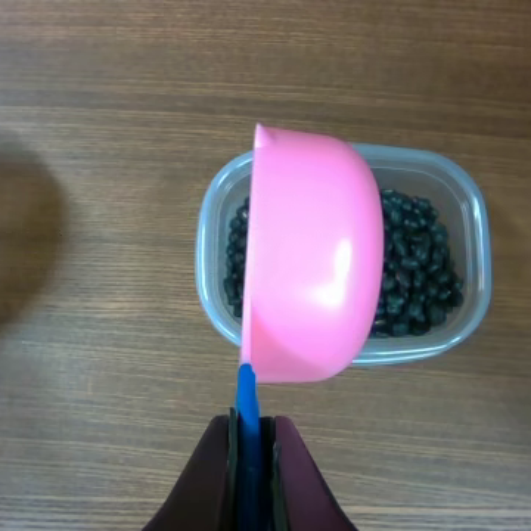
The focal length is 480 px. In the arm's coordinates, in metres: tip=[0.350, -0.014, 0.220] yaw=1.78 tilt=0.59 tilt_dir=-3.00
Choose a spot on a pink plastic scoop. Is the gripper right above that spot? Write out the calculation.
Pink plastic scoop: pixel (310, 257)
Spot straight below the gripper: (240, 370)
Error right in the picture ≈ 0.013 m
Error up in the picture ≈ 0.038 m
Picture right, in the arm's axes = (cos(yaw), sin(yaw)) = (cos(1.78), sin(1.78)) = (-0.208, 0.978)
Picture up, in the arm's axes = (-sin(yaw), cos(yaw)) = (-0.978, -0.208)
Move = error right · picture right + error up · picture up = 0.013 · (-0.208, 0.978) + 0.038 · (-0.978, -0.208) = (-0.040, 0.005) m
Target = tip + move = (0.350, -0.014) + (-0.040, 0.005) = (0.310, -0.009) m
Length of the move = √((-0.040)² + 0.005²) = 0.040 m
Lined up (within 0.02 m)? 0.040 ≥ 0.02, so no
